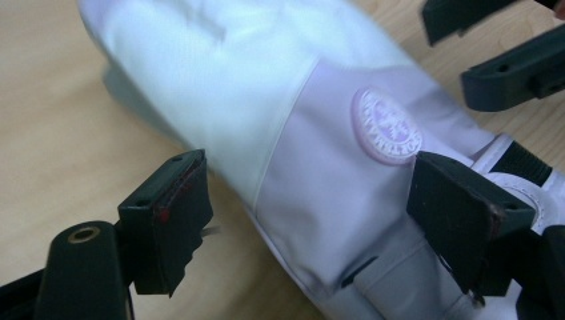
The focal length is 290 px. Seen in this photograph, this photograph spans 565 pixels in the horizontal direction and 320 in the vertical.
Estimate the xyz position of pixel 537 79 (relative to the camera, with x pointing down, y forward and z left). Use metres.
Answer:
(-0.028, 0.099, -0.088)

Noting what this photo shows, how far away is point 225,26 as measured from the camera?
0.09 meters

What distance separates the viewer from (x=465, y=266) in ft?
0.22

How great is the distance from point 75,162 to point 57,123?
0.100 ft

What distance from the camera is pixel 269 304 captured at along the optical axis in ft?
0.43

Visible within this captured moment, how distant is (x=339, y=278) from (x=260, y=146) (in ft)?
0.14

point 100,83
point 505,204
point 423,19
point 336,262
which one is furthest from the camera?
point 100,83

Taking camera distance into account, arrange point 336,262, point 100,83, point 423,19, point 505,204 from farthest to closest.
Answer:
1. point 100,83
2. point 423,19
3. point 336,262
4. point 505,204

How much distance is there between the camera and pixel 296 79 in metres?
0.09

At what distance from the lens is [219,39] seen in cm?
9.3

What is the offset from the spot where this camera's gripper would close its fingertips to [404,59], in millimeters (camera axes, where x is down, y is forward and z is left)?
(-49, 6, -41)

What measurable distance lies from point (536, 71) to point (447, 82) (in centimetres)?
12.3

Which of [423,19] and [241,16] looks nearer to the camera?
[241,16]

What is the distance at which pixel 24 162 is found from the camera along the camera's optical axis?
0.15 m

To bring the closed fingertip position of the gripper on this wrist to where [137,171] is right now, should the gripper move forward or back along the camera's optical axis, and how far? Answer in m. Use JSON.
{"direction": "forward", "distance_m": 0.043}

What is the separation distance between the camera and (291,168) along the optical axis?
8.3 cm

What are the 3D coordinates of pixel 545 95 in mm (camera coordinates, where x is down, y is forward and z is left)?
(-24, 104, -95)

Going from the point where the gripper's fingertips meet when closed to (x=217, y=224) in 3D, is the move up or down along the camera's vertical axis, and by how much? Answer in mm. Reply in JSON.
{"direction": "down", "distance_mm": 25}

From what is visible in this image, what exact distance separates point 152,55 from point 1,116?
0.14 meters

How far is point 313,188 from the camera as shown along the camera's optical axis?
0.270ft

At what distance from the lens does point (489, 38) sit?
24.3cm

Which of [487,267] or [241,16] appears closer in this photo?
[487,267]

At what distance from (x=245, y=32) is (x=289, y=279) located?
4.24 inches

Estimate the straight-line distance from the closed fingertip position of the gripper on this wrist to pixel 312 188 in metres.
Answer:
0.03

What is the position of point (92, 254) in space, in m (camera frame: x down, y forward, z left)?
(0.019, 0.058, 0.038)

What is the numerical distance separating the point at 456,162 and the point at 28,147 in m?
0.20

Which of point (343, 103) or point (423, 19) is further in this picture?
point (423, 19)
